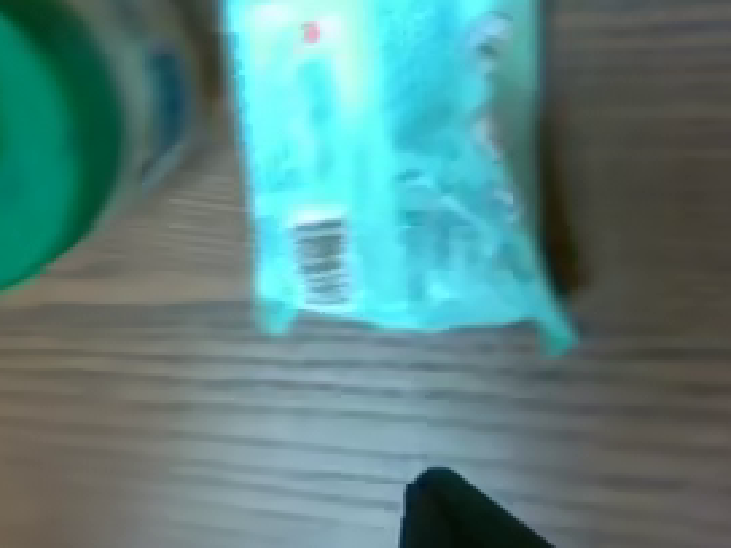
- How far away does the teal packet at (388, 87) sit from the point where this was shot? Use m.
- 0.194 m from the camera.
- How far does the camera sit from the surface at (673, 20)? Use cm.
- I'd estimate 20.8 cm.
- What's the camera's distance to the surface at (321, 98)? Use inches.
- Looks like 7.8 in.
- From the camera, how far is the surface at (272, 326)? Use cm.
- Somewhere near 24.4 cm.
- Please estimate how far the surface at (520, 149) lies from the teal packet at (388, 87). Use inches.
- Roughly 1.3 in in a straight line.
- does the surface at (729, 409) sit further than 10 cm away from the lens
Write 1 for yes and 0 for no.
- 1
